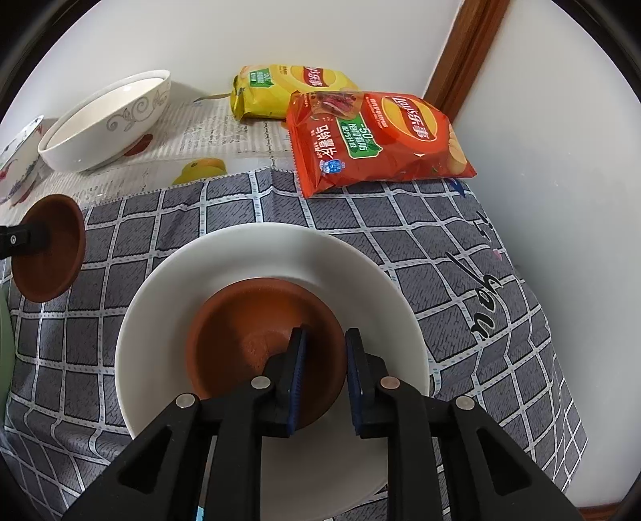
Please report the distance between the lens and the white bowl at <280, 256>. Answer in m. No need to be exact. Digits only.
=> 0.11
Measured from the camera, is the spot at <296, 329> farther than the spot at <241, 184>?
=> no
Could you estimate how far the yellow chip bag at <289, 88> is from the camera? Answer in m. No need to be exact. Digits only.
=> 0.22
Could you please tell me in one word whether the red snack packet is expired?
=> Unknown
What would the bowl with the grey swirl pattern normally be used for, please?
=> Holding or serving food
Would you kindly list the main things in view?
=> Bowls, two snack packets, a brown round utensil, a checked cloth, black gripper jaws
